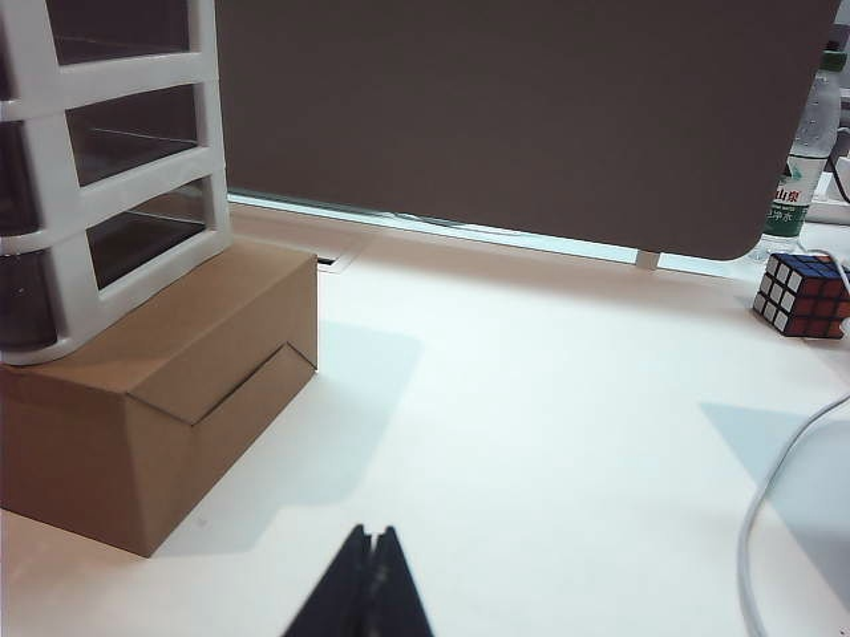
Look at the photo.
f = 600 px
Operator: If I wanted my jaws lined up with the drawer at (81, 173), how far would I slide sideways? Tell me briefly.
Robot: Best guess: 14.3 cm to the left.
Operator: In the approach direction, what's the distance between the fingertips and the drawer? Tell me briefly.
Robot: 18.4 cm in the pointing direction.
Operator: Left or right: where is the box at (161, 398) relative to the jaws? Tell me briefly.
Robot: My answer: left.
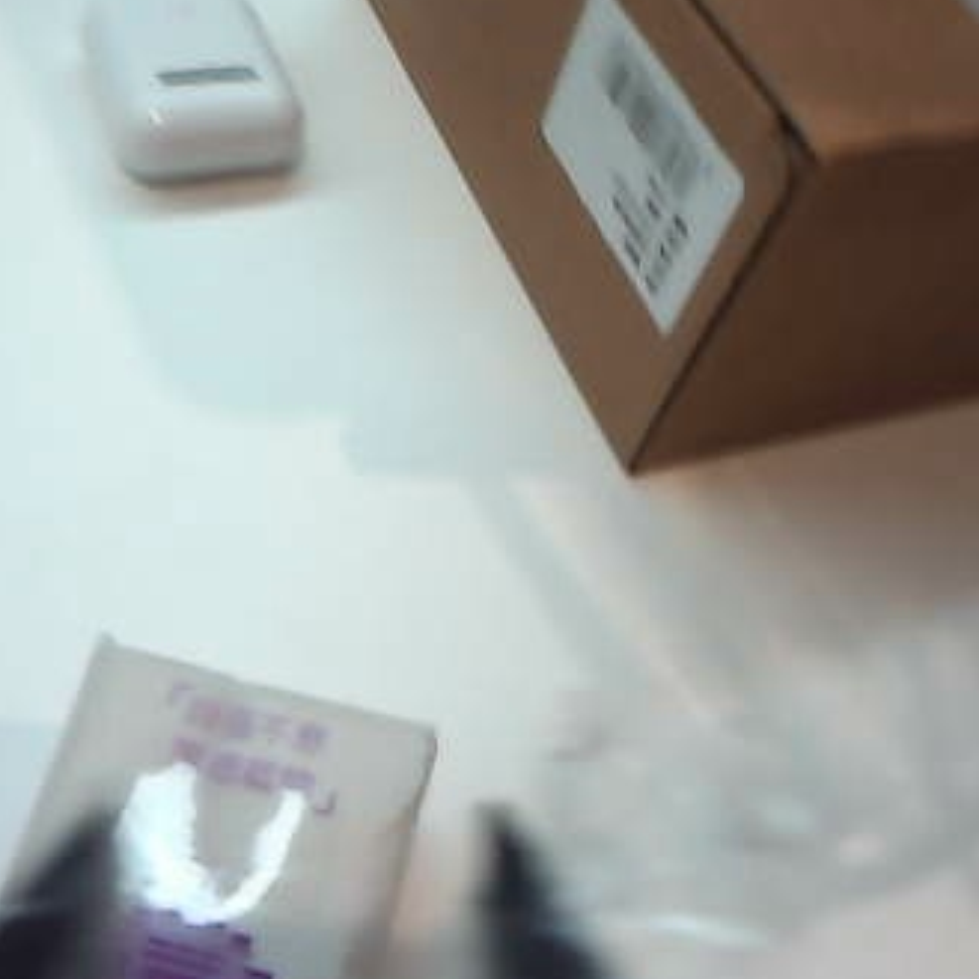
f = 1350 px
Operator: If I wanted my jaws lined up with the napkins at (227, 849), how far would I slide sideways? Tell me briefly.
Robot: Best guess: 1.8 cm to the left.
Operator: In the approach direction, what's the distance between the fingertips and the napkins at (227, 849)? Tell me briefly.
Robot: 5.4 cm in the pointing direction.
